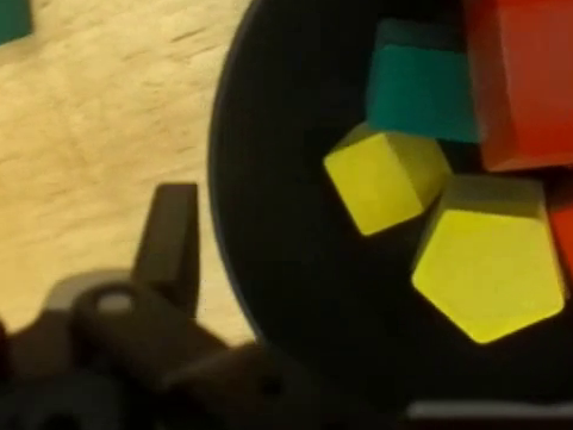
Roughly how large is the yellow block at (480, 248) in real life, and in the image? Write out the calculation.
Actual span ~ 4.4 cm
Edges: (465, 177), (500, 336)
Span in the image = sqrt((500 - 465)**2 + (336 - 177)**2) = 163 px
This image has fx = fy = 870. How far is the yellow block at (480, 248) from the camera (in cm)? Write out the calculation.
Distance = focal length * actual span / span in the image = 870 * 4.4 / 163 = 23.5 cm
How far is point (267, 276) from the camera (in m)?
0.23
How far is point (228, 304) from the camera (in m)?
0.30
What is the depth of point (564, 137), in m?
0.19
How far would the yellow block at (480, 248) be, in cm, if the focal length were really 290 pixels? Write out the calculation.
Distance = focal length * actual span / span in the image = 290 * 4.4 / 163 = 7.8 cm
